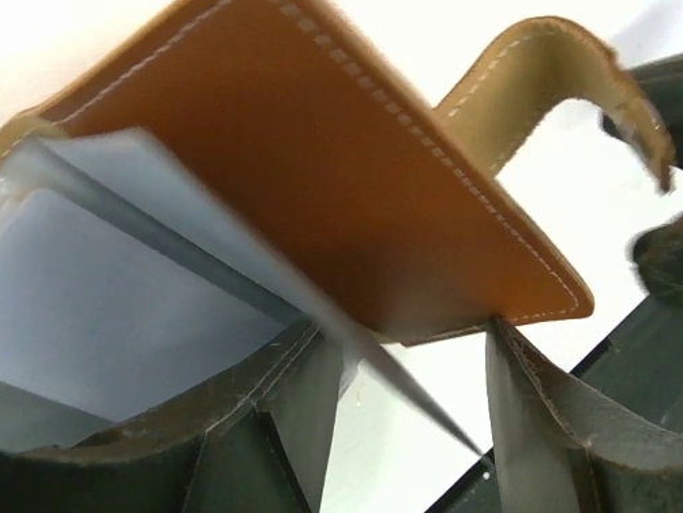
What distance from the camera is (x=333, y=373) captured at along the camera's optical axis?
14.1cm

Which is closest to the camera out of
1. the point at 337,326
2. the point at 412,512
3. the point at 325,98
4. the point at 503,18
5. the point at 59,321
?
the point at 325,98

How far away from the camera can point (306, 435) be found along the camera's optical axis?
0.11 m

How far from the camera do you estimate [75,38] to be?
0.13m

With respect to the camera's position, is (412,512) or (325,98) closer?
(325,98)

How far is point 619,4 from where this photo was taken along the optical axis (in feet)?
0.68

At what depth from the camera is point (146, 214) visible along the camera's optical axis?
0.387 ft

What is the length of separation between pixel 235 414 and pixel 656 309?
0.24 m

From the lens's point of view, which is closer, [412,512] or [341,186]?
[341,186]

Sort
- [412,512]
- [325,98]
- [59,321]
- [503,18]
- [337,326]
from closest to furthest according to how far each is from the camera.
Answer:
[325,98] < [59,321] < [337,326] < [503,18] < [412,512]

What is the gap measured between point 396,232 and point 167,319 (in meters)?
0.05

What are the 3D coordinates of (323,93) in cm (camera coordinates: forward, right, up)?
(8.7, -0.2, 2.3)

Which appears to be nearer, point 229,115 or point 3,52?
point 229,115

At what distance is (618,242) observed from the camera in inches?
9.22

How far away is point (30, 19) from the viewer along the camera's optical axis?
0.401ft

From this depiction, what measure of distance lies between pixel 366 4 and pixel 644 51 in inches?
5.12

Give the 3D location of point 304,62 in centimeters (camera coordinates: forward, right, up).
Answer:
(8.3, -0.5, 2.7)

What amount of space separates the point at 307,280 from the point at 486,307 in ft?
0.13

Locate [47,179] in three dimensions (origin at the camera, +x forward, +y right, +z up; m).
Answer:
(0.108, -0.049, 0.013)

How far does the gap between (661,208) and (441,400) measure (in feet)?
0.45

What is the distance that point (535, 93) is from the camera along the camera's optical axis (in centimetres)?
10.7

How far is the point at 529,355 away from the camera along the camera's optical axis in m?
0.11
